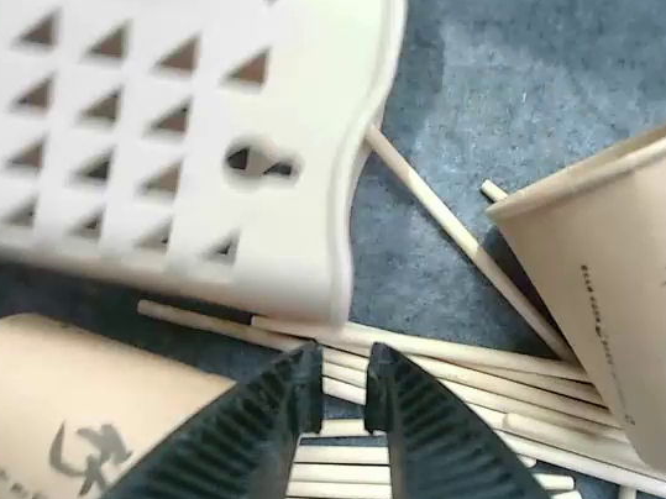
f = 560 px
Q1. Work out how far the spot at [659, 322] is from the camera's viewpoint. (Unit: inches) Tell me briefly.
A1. Depth: 5.3 inches.

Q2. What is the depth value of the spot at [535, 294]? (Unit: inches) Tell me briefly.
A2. 7.9 inches or so.

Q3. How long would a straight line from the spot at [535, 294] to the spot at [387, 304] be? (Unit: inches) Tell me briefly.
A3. Roughly 2.1 inches.

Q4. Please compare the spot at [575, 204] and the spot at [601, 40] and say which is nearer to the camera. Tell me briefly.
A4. The spot at [575, 204] is nearer.

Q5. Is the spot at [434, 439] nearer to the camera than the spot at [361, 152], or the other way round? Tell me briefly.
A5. Going with the spot at [434, 439].

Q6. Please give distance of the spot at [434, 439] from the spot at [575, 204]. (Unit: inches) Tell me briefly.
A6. Just about 2.8 inches.

